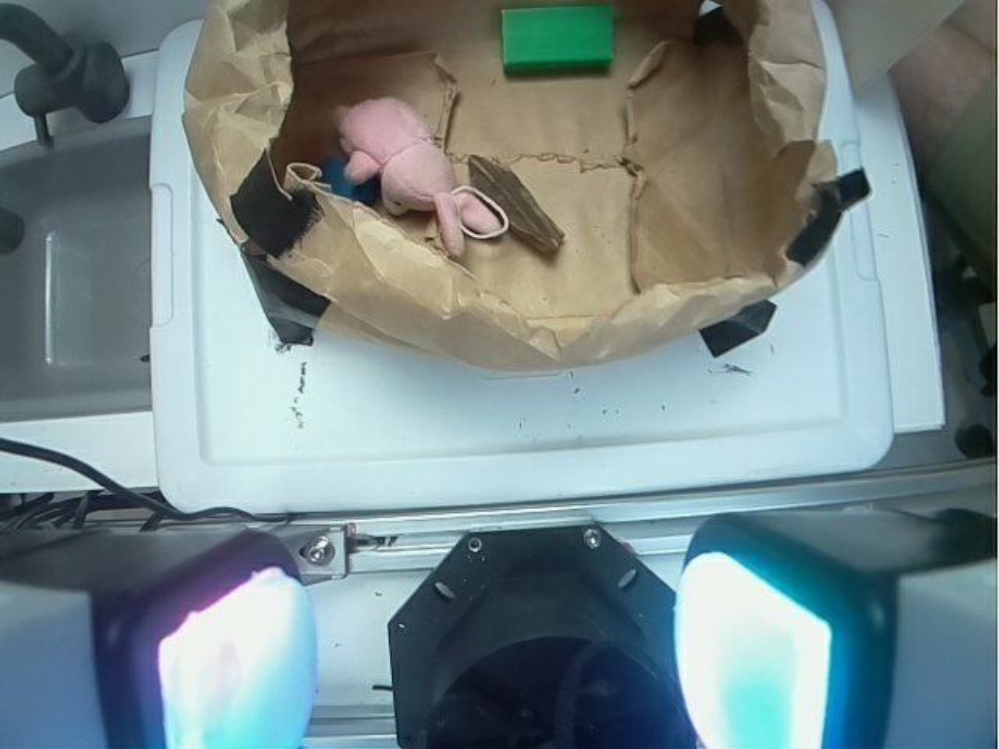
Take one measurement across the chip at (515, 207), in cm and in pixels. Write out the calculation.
Physical size ≈ 7.1 cm
Edges: (473, 155), (555, 255)
Size in pixels = √((555 − 473)² + (255 − 155)²) = 129 px
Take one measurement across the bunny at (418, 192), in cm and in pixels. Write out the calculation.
Physical size ≈ 9.4 cm
Edges: (353, 105), (463, 252)
Size in pixels = √((463 − 353)² + (252 − 105)²) = 184 px
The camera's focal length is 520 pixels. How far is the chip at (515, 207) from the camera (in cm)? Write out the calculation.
Depth = focal length × physical size ÷ size in pixels = 520 × 7.1 ÷ 129 = 28.6 cm
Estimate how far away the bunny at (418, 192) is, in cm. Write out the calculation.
Depth = focal length × physical size ÷ size in pixels = 520 × 9.4 ÷ 184 = 26.6 cm
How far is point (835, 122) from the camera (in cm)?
28.1
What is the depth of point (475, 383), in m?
0.283
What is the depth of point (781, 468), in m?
0.274
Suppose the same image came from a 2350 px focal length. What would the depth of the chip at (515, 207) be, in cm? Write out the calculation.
Depth = focal length × physical size ÷ size in pixels = 2350 × 7.1 ÷ 129 = 129.3 cm
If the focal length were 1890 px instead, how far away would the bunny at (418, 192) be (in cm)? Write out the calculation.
Depth = focal length × physical size ÷ size in pixels = 1890 × 9.4 ÷ 184 = 96.6 cm
